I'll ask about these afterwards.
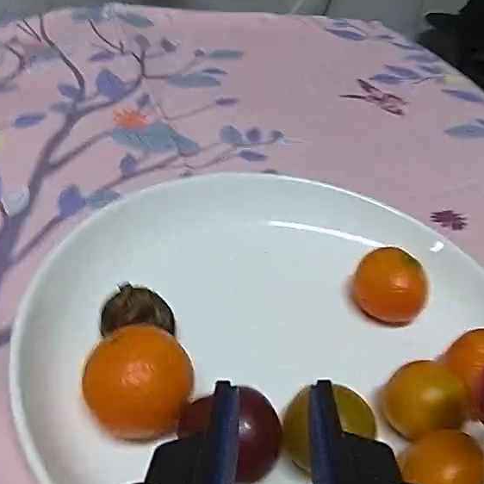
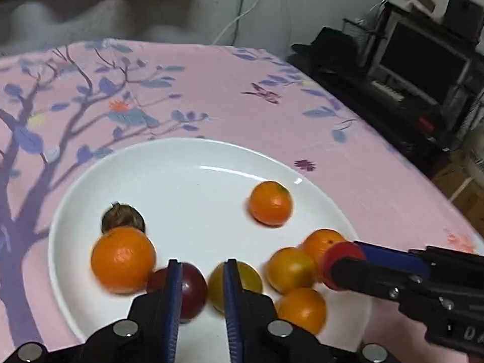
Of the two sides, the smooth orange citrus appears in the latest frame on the left.
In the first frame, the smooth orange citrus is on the left.
